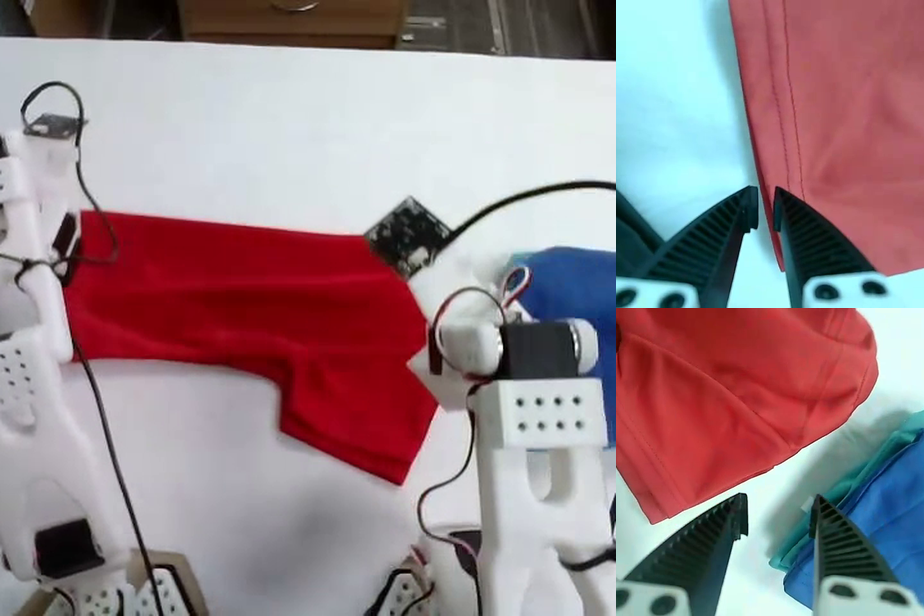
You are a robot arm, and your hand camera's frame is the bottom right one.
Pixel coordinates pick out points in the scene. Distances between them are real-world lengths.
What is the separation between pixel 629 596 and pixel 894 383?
22.8cm

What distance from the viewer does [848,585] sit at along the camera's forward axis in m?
0.08

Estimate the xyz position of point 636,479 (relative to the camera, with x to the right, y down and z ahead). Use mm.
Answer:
(-93, 12, 201)

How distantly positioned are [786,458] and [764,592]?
0.11m

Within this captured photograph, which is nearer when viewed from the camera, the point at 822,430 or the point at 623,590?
the point at 623,590

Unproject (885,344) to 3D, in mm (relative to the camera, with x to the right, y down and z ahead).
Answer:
(88, -90, 224)

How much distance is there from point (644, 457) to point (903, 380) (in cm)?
20.4

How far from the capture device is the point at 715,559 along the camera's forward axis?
0.09 meters

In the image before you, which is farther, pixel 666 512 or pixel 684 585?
pixel 666 512

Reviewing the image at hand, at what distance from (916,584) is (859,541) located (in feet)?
0.53

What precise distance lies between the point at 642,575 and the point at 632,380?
5.85 inches

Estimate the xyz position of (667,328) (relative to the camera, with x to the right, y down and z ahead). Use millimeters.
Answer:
(-67, -87, 188)

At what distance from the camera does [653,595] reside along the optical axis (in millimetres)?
70

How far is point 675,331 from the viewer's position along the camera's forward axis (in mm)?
189

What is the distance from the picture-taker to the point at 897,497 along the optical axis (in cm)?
19.4

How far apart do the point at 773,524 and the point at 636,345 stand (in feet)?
0.52

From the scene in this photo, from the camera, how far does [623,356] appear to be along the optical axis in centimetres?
18.3

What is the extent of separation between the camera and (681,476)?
205 mm

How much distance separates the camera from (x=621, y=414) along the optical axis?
0.625 feet

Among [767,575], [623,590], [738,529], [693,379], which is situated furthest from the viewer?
[767,575]

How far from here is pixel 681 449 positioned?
0.665 ft

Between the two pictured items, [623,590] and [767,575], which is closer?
[623,590]

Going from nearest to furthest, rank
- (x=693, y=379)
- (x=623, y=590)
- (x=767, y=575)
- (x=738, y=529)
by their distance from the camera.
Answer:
1. (x=623, y=590)
2. (x=738, y=529)
3. (x=693, y=379)
4. (x=767, y=575)
